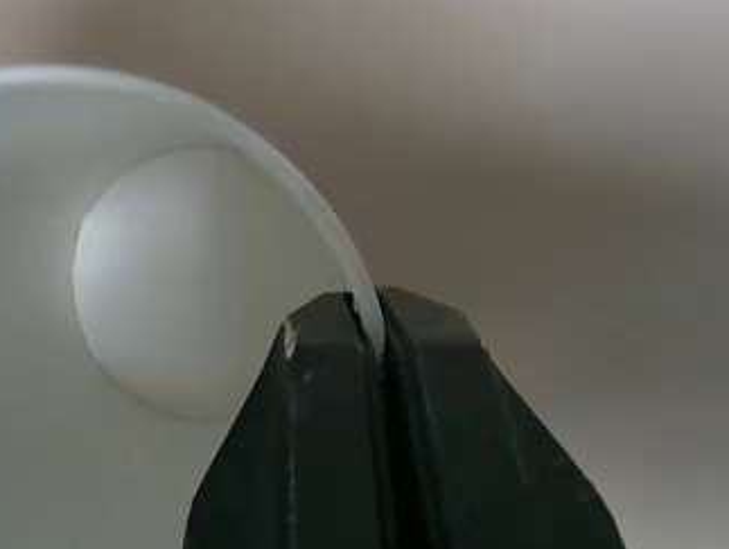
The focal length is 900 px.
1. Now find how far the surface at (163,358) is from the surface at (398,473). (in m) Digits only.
0.090
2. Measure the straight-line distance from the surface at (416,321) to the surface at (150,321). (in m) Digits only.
0.082
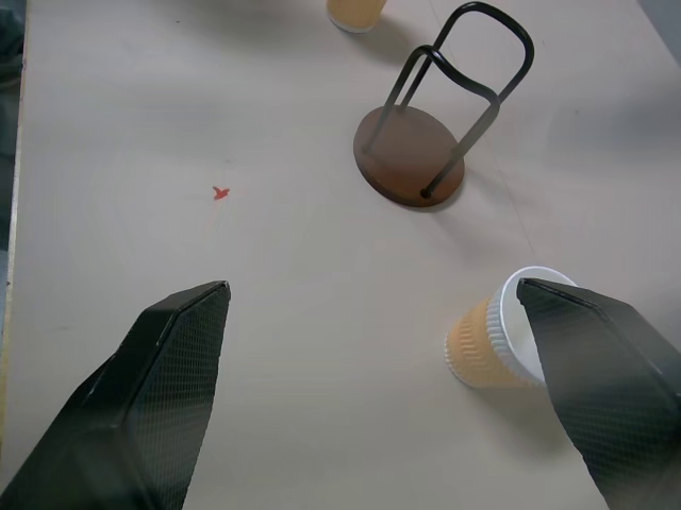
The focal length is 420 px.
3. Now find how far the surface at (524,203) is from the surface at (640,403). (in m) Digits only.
0.374
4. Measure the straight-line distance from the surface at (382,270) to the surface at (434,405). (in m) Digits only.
0.106
